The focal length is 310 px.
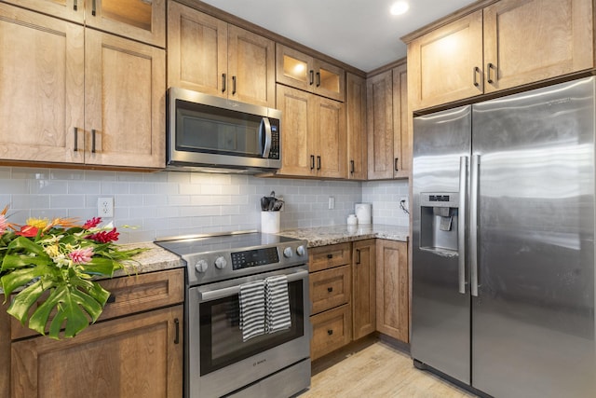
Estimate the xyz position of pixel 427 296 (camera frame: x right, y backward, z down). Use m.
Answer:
(0.90, -2.14, 0.67)

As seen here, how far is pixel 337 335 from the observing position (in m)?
2.32

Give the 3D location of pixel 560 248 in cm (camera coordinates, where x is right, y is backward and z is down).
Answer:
(132, -156, 25)

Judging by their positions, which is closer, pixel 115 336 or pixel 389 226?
pixel 115 336

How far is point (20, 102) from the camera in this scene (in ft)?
4.67

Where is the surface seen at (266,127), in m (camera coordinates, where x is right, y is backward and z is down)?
(-0.21, -2.11, -0.49)

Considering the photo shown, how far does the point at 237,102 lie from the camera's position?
201 centimetres

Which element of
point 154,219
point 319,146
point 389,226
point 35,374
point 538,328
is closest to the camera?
point 35,374

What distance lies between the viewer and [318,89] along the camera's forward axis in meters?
2.59

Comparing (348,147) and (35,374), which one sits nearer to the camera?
(35,374)

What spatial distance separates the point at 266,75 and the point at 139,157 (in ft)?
3.49

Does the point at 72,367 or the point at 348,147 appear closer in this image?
the point at 72,367

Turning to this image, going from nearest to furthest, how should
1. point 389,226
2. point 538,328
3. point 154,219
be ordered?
1. point 538,328
2. point 154,219
3. point 389,226

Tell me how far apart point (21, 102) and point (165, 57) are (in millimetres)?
741

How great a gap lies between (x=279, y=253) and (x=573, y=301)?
151 cm

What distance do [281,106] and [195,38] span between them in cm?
72

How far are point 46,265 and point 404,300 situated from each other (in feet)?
7.26

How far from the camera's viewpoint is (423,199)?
214 cm

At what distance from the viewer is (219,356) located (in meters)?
1.63

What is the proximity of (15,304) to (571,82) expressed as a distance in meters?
2.55

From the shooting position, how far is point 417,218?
7.20 feet

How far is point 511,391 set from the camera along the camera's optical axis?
68.5 inches

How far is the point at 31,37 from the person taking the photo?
1448 millimetres
